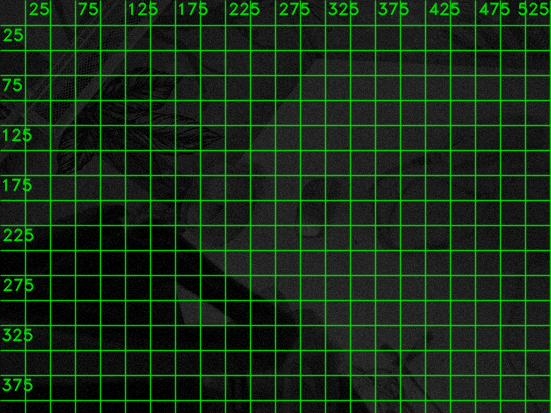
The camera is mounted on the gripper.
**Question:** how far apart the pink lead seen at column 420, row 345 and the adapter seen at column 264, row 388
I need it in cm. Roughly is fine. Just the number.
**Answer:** 31

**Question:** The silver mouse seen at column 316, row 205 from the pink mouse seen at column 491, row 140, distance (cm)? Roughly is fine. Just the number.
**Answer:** 25

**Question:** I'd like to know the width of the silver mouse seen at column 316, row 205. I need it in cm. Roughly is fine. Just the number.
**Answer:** 6

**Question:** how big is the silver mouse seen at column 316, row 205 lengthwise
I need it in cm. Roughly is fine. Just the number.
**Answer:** 11

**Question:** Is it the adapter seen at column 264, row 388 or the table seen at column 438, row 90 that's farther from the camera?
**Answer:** table

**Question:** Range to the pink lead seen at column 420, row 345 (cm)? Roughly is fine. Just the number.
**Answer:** 33

